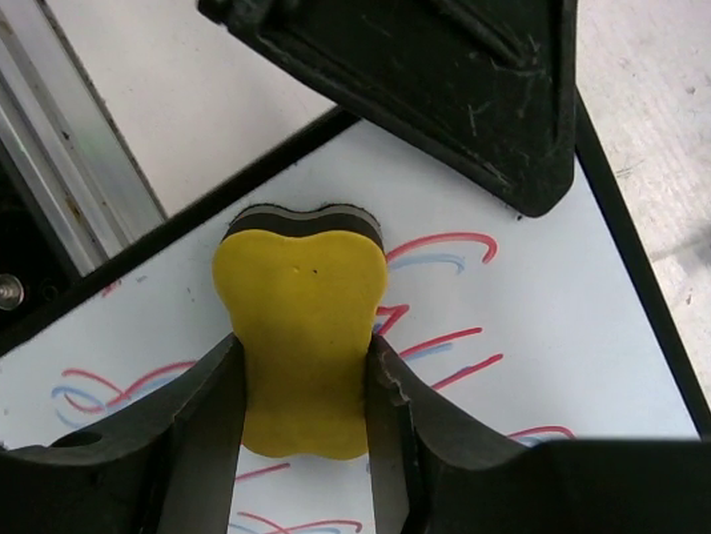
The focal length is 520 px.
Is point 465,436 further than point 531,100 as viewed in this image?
No

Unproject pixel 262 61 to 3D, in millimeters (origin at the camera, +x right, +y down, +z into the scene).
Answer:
(-46, -102, 262)

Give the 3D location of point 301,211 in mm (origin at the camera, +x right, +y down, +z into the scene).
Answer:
(-14, -14, 133)

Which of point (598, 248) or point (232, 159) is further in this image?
point (232, 159)

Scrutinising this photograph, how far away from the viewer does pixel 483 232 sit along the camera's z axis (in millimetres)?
136

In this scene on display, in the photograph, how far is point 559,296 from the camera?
141 mm

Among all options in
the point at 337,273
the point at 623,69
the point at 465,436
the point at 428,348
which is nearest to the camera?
the point at 465,436

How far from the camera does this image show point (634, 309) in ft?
0.467

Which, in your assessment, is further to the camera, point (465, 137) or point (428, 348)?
point (428, 348)

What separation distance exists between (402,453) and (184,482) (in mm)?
34

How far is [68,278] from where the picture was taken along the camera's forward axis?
10.78 inches

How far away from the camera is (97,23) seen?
26.9 cm

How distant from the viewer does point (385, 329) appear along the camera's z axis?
5.85 inches

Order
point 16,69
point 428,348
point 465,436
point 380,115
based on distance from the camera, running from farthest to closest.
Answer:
1. point 16,69
2. point 428,348
3. point 380,115
4. point 465,436

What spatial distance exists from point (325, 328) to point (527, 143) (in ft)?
0.209

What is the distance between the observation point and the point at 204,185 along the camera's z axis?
26.8 cm

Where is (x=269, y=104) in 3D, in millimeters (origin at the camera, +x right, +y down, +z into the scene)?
(-43, -81, 263)

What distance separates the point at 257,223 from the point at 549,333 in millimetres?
85

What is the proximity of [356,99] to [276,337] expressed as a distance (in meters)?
0.063

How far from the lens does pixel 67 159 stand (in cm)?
29.3

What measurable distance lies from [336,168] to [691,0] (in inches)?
8.43

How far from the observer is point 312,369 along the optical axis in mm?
138

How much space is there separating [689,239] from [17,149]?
34.8 centimetres
